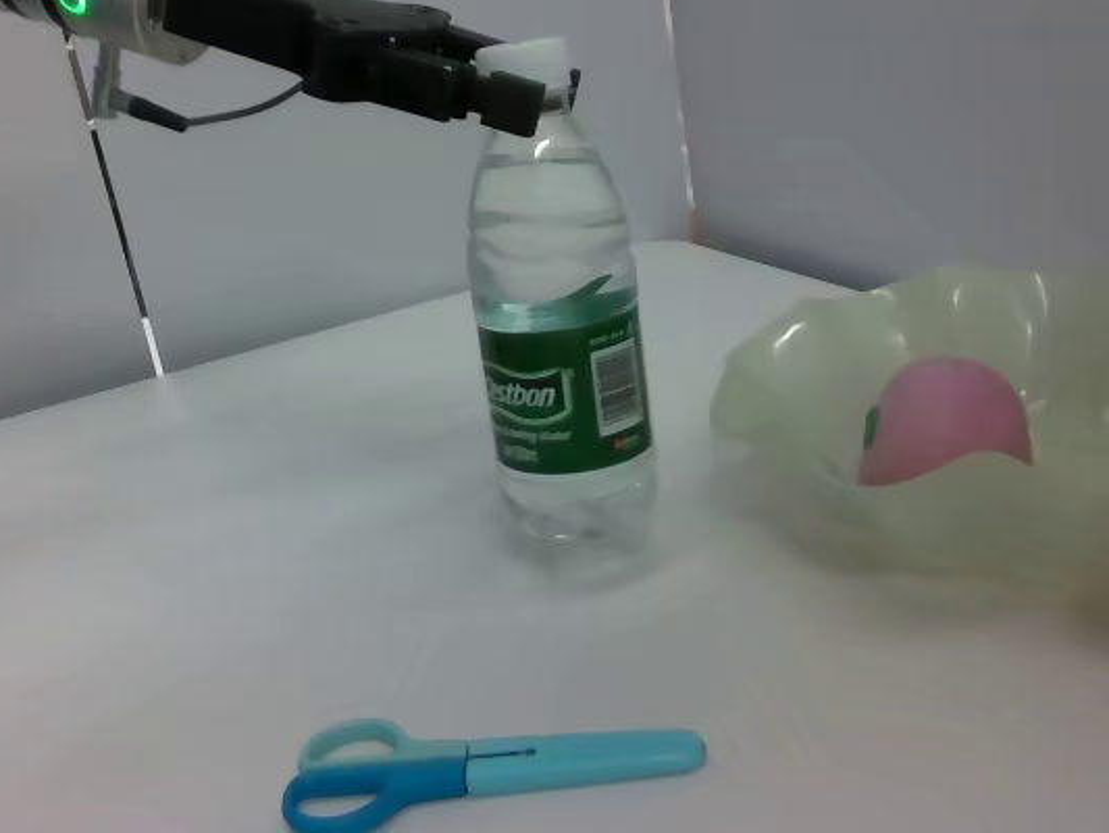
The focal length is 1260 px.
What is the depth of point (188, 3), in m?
0.45
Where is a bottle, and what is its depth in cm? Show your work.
Pixel: (552, 269)
Edge pixels: (527, 43), (582, 540)
Size in the image = sqrt((582 - 527)^2 + (540 - 43)^2) = 500 px
Actual size ≈ 18.5 cm
Depth = focal length * actual size / size in the image = 1260 * 18.5 / 500 = 46.6 cm
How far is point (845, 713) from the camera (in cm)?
37.9
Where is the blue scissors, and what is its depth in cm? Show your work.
Pixel: (417, 771)
Edge pixels: (296, 775), (671, 775)
Size in the image = 671 - 296 = 375 px
Actual size ≈ 11.3 cm
Depth = focal length * actual size / size in the image = 1260 * 11.3 / 375 = 38.0 cm
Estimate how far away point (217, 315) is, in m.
0.86
